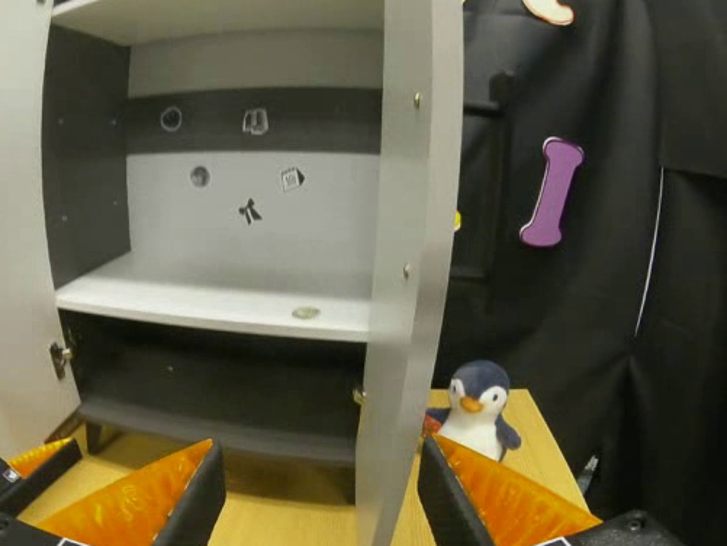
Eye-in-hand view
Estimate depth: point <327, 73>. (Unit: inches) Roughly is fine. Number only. 25
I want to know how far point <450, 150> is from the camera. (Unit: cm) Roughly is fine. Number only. 21
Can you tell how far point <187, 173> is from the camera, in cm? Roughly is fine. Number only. 69
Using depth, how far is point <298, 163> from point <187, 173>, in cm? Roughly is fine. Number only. 19
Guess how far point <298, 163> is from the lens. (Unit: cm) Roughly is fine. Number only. 68
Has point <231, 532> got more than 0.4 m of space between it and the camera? yes
